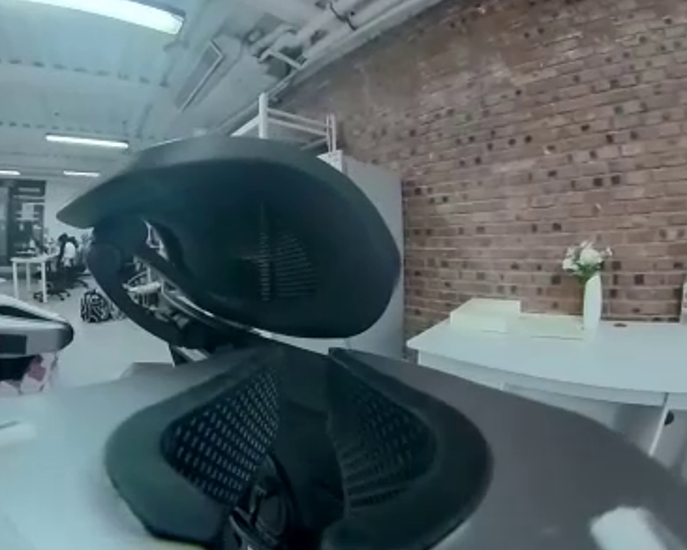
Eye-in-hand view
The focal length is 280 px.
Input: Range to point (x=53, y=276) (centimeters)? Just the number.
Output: 361
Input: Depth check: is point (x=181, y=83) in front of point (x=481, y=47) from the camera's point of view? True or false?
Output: False.
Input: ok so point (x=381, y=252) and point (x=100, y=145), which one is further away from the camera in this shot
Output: point (x=100, y=145)
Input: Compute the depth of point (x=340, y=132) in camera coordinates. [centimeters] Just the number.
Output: 196
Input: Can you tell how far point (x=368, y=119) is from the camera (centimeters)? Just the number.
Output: 178
